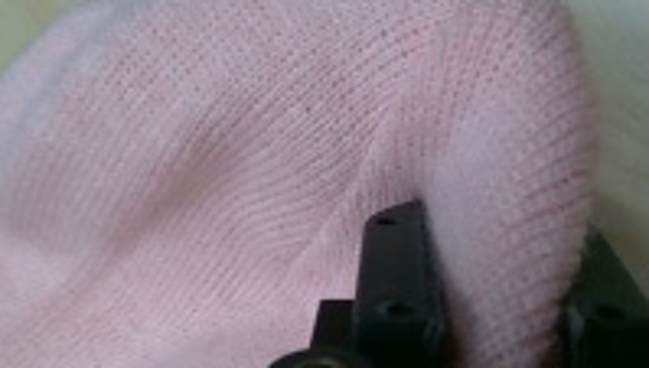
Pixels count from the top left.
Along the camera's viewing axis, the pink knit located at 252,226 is 14.9 centimetres out.
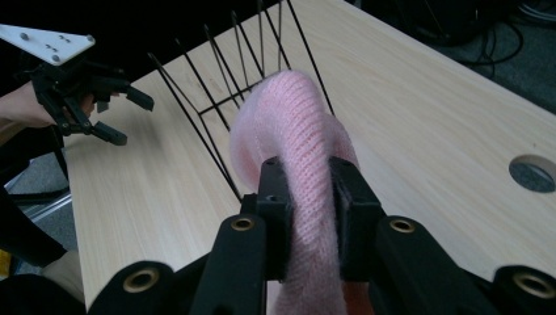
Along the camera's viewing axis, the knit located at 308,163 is 8.5 centimetres out.
